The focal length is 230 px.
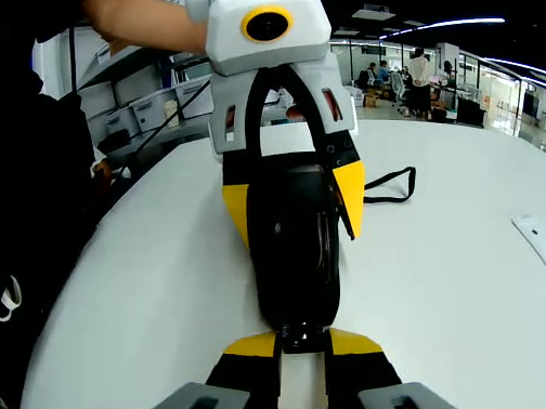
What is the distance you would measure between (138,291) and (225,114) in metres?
0.161

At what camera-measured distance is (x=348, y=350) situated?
0.240 ft

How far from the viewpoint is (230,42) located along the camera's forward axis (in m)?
0.112

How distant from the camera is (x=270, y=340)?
87 millimetres

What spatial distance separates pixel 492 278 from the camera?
0.108 m

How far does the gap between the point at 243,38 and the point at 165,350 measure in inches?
7.89

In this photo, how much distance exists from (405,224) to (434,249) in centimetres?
3.9

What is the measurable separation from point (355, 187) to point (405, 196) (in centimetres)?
12.4

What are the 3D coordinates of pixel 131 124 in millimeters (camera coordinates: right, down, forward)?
(-986, -555, 1292)

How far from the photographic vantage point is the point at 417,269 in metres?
0.138

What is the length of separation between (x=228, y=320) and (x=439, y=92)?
5053 millimetres

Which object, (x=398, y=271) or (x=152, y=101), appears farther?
(x=152, y=101)

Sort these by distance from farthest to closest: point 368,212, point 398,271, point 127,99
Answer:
point 127,99 → point 368,212 → point 398,271

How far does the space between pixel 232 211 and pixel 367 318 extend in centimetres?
10.8

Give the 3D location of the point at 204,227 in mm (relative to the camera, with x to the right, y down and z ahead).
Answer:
(-71, 23, 228)

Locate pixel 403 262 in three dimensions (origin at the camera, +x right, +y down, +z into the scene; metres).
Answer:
(0.097, 0.043, 0.148)

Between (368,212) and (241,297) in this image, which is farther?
(368,212)

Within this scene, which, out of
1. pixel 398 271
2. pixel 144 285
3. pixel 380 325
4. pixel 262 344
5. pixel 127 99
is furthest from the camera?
pixel 127 99

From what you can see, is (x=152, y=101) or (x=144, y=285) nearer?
(x=144, y=285)

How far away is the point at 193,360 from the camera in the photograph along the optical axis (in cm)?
11.1

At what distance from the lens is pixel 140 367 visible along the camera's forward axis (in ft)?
0.348

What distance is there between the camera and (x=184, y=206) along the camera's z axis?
27.7 centimetres

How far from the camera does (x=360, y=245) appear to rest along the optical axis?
17.2cm
